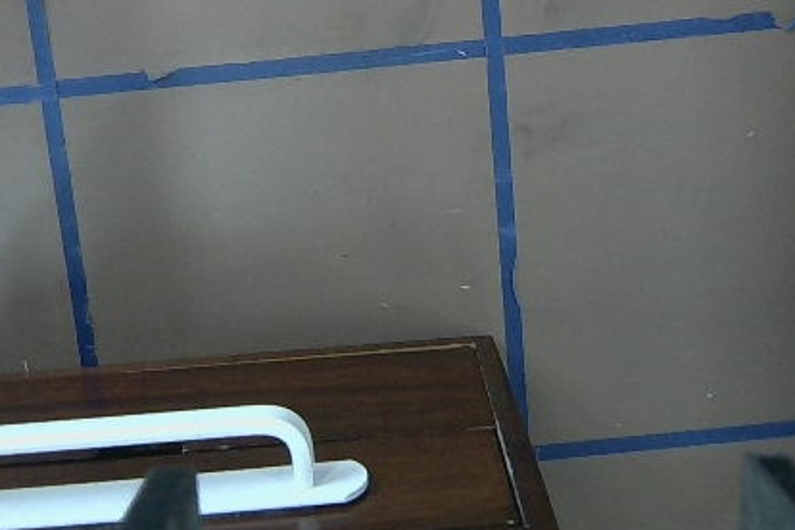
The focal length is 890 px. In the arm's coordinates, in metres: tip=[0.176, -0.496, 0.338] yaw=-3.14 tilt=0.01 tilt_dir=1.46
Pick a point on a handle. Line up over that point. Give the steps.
Handle: pixel (281, 423)
Where the gripper would land: (421, 196)
Gap right in the image ≈ -0.058 m
Gap up in the image ≈ -0.063 m
Image right, in the arm's axes = (cos(yaw), sin(yaw)) = (cos(-3.14), sin(-3.14)) = (-1.000, -0.002)
Image up, in the arm's axes = (-sin(yaw), cos(yaw)) = (0.002, -1.000)
Move = gap right × image right + gap up × image up = -0.058 × (-1.000, -0.002) + (-0.063) × (0.002, -1.000) = (0.058, 0.063) m
Target = tip + move = (0.176, -0.496) + (0.058, 0.063) = (0.234, -0.433) m
Distance to move = √(0.058² + 0.063²) = 0.086 m
Lined up to begin with (within 0.02 m)? 0.086 ≥ 0.02, so no
